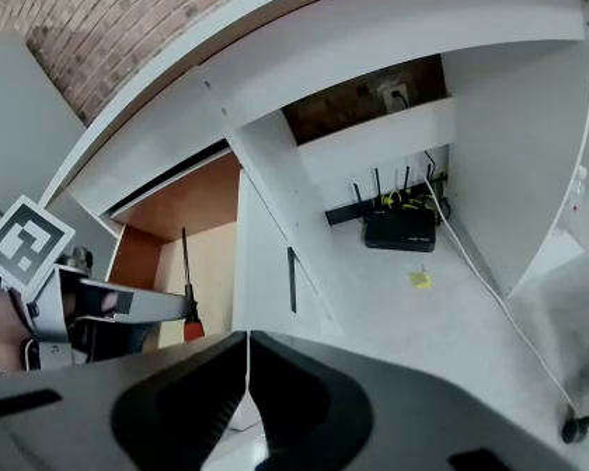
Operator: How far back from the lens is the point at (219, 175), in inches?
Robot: Its depth is about 10.3 in.
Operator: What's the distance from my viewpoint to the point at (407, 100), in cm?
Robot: It's 64.9 cm away.
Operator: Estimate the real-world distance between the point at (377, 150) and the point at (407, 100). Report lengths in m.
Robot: Close to 0.240 m.
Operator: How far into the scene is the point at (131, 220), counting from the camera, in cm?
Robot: Maybe 32.3 cm.
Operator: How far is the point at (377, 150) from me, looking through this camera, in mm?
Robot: I'd say 646 mm.
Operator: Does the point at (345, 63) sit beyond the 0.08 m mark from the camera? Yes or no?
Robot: Yes
